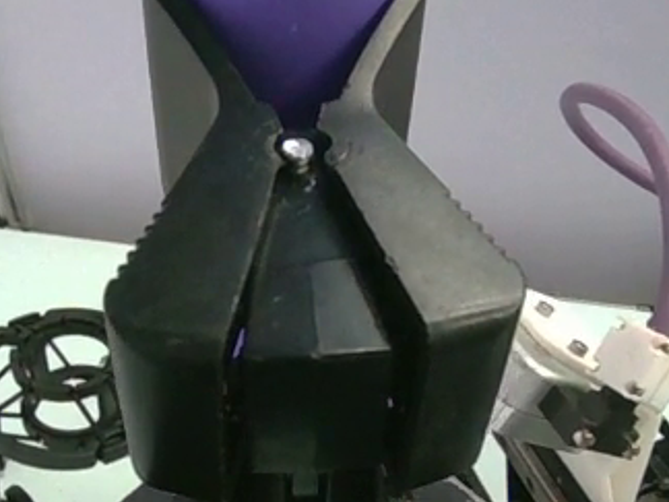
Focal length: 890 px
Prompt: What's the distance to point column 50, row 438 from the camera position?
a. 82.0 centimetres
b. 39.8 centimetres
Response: b

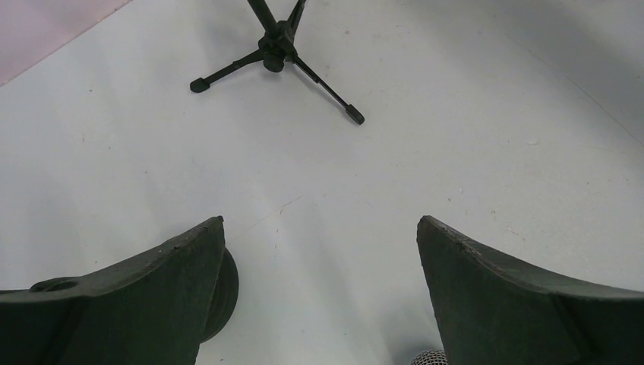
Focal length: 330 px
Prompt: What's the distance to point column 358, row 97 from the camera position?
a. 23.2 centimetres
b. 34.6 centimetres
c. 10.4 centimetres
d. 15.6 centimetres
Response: b

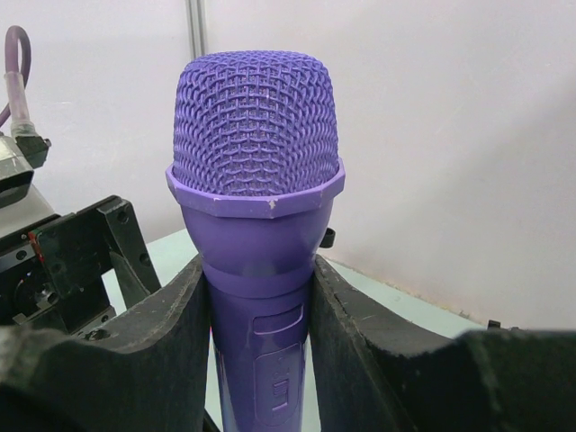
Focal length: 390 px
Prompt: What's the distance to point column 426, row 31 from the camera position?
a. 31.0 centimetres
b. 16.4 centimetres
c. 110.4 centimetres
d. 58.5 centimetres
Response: d

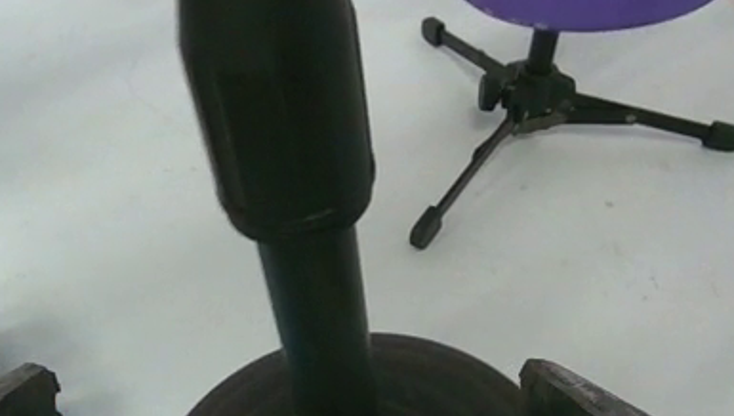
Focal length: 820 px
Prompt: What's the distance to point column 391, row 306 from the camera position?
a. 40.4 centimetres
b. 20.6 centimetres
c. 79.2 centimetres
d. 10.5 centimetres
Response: a

